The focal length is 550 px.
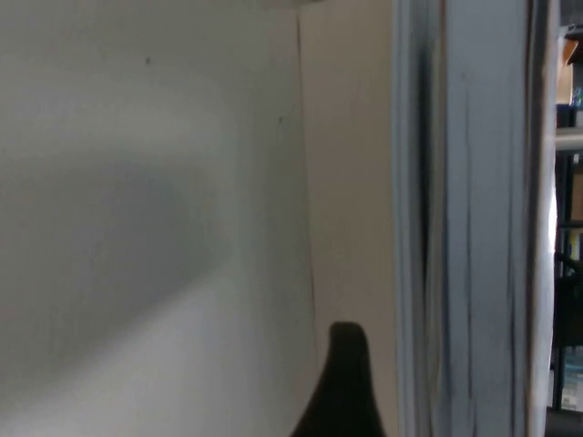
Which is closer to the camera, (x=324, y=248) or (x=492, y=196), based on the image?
(x=492, y=196)

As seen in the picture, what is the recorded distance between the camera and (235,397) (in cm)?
16.2

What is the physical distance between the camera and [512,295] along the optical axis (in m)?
0.122

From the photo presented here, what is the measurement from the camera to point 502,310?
12.3cm

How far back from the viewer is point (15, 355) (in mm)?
101

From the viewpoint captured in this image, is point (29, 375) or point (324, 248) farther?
point (324, 248)

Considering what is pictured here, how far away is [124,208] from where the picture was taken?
12.4 cm

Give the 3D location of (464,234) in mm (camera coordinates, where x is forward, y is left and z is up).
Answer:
(123, -39, -2)

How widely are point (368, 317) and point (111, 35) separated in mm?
126

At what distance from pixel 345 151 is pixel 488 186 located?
80mm

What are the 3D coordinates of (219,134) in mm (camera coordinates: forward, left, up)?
(156, 20, 26)

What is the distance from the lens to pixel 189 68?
14.5 centimetres

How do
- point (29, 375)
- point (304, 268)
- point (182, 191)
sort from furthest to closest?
point (304, 268) → point (182, 191) → point (29, 375)

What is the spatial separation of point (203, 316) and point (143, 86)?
62 millimetres

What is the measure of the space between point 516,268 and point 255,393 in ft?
0.294

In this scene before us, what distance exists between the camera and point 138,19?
128 mm

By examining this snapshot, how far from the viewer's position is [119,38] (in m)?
0.123

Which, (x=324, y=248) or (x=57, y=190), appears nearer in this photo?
(x=57, y=190)

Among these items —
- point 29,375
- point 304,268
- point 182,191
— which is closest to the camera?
point 29,375

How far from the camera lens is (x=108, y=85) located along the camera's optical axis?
120 millimetres

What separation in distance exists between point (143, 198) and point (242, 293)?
0.050m

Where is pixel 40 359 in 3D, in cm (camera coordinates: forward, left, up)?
(10.5, 4.7, -2.5)

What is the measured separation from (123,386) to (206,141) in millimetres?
67
